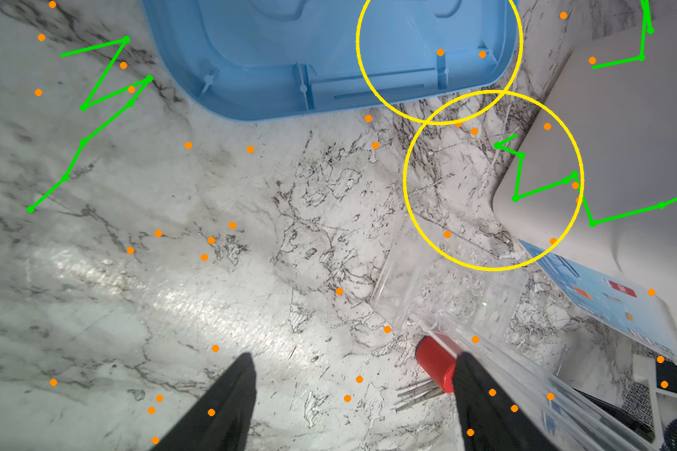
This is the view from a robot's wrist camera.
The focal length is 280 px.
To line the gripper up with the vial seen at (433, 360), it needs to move 7.3 cm to the right.
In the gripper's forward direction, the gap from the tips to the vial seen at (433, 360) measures 10.4 cm.
